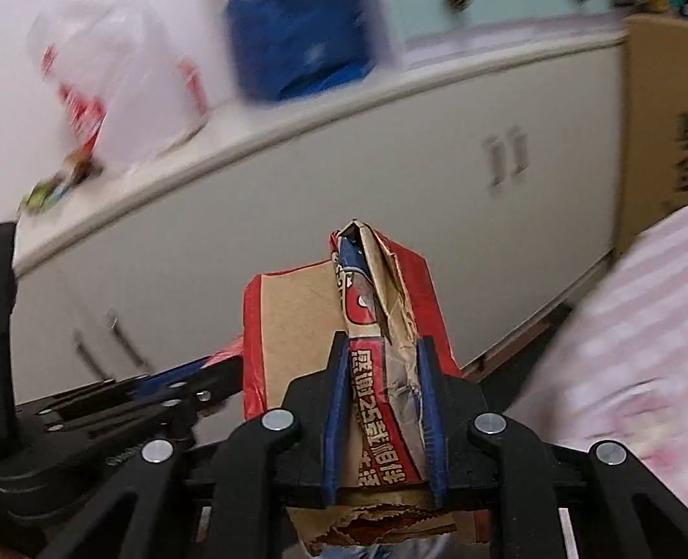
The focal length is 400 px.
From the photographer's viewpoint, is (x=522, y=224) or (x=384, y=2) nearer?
(x=384, y=2)

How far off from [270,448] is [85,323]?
0.548 m

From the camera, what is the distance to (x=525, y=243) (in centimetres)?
83.9

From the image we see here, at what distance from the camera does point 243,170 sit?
1.636ft

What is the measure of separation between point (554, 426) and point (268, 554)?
0.568ft

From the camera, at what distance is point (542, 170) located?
753 mm

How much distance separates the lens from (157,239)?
48.7cm

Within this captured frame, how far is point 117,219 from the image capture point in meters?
0.453

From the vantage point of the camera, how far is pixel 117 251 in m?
0.467

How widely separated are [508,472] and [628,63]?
3.575 feet

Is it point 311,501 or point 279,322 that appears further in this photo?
point 279,322

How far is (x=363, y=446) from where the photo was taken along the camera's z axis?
9.5 centimetres

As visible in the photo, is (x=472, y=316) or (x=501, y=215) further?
(x=472, y=316)

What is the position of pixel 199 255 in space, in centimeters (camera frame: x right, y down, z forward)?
(-20.1, -3.1, 52.5)

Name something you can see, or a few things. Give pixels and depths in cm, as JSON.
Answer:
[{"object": "torn red-and-brown paper bag", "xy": [302, 323], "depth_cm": 13.4}]

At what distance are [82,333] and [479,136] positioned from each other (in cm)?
72.3

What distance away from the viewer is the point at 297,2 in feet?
1.735

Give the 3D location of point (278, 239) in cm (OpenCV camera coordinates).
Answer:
(-9.5, -5.7, 56.9)
